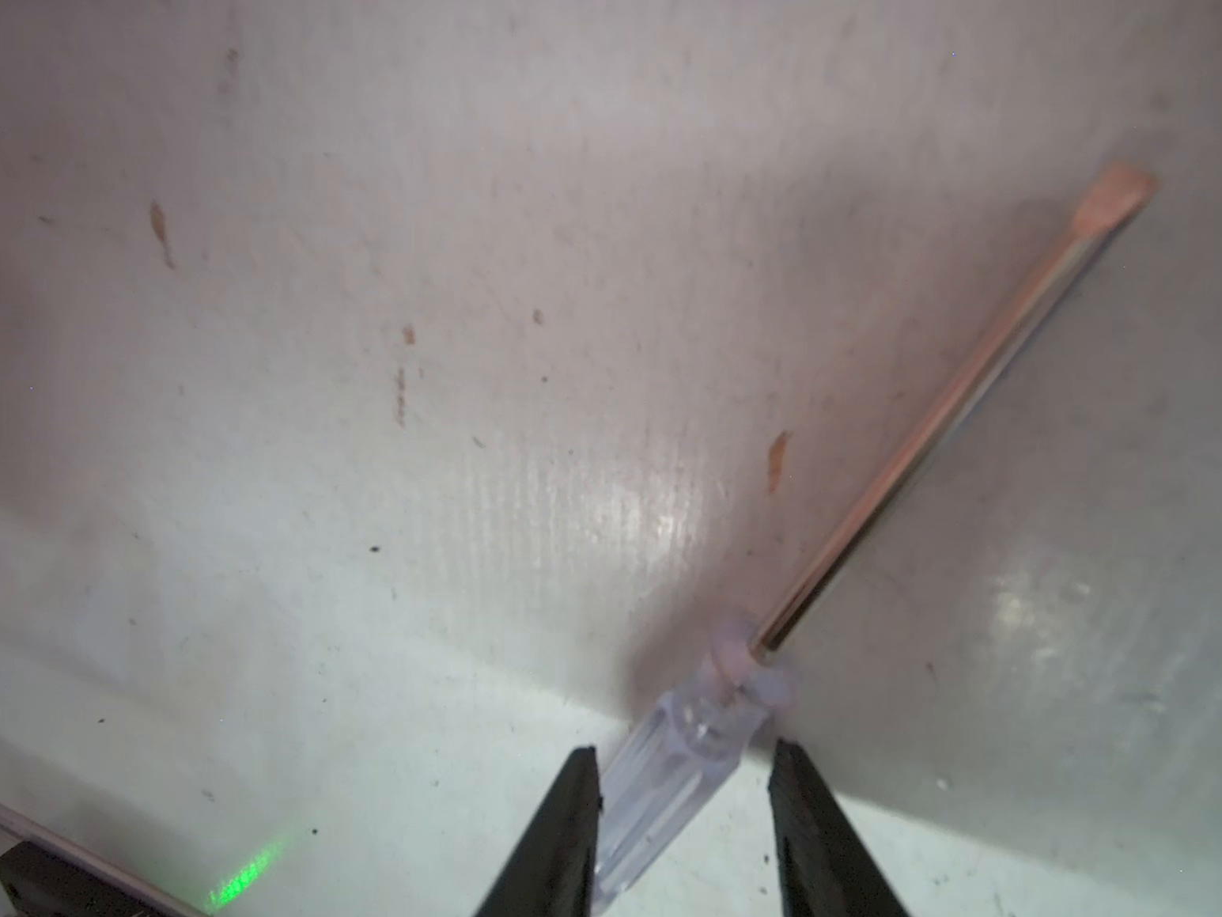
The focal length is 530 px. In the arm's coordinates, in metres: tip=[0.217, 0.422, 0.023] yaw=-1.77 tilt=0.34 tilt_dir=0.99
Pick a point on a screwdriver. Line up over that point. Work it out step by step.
Screwdriver: pixel (678, 756)
Where the gripper would land: (679, 751)
Offset right in the picture ≈ 0.000 m
Offset up in the picture ≈ -0.001 m
Picture right, in the arm's axes = (cos(yaw), sin(yaw)) = (cos(-1.77), sin(-1.77)) = (-0.198, -0.980)
Picture up, in the arm's axes = (-sin(yaw), cos(yaw)) = (0.980, -0.198)
Move = offset right × picture right + offset up × picture up = 0.000 × (-0.198, -0.980) + (-0.001) × (0.980, -0.198) = (-0.001, 0.000) m
New position = tip + move = (0.217, 0.422) + (-0.001, 0.000) = (0.216, 0.422) m
Distance to move = √((-0.001)² + 0.000²) = 0.001 m
Lined up before moving (within 0.02 m)? 0.001 < 0.02, so yes
